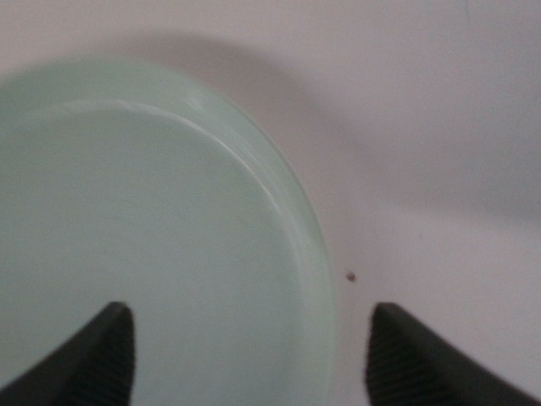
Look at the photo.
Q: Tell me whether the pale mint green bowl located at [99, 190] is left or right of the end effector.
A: I'm going with left.
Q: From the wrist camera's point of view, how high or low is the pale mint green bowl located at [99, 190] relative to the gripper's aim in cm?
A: 0.7cm up.
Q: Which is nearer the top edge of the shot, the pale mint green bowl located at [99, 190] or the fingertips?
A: The pale mint green bowl located at [99, 190] is nearer the top of the shot than the fingertips.
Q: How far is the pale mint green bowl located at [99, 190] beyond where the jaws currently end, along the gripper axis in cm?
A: Approximately 9.1cm.
